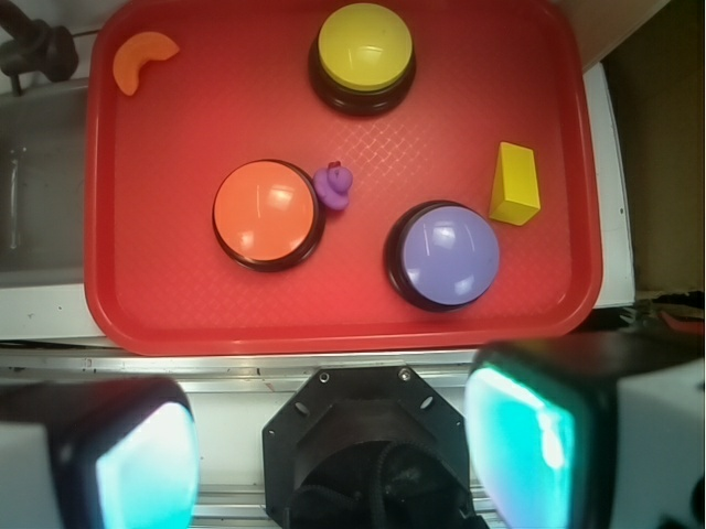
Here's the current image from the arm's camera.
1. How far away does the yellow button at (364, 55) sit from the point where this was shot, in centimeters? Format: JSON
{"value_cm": 26.3}
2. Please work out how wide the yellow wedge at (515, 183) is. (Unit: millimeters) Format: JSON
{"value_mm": 33}
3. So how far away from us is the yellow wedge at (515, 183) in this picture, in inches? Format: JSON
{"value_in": 11.0}
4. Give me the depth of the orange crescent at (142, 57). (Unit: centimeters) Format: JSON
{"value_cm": 28.1}
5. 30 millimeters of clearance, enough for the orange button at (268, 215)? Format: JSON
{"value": false}
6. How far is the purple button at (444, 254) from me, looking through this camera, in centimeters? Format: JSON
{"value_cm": 25.8}
